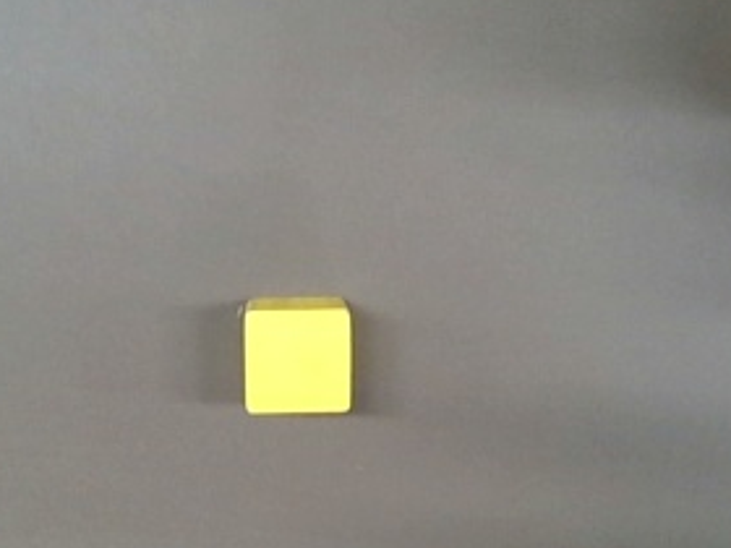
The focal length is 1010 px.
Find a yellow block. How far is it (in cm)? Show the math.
Pixel: (296, 337)
Edge pixels: (297, 298), (297, 413)
Apparent size = 413 - 298 = 115 px
Physical size ≈ 5.4 cm
Distance = focal length * physical size / apparent size = 1010 * 5.4 / 115 = 47.4 cm
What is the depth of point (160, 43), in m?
0.503
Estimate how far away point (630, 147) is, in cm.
50.3
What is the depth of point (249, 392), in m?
0.474
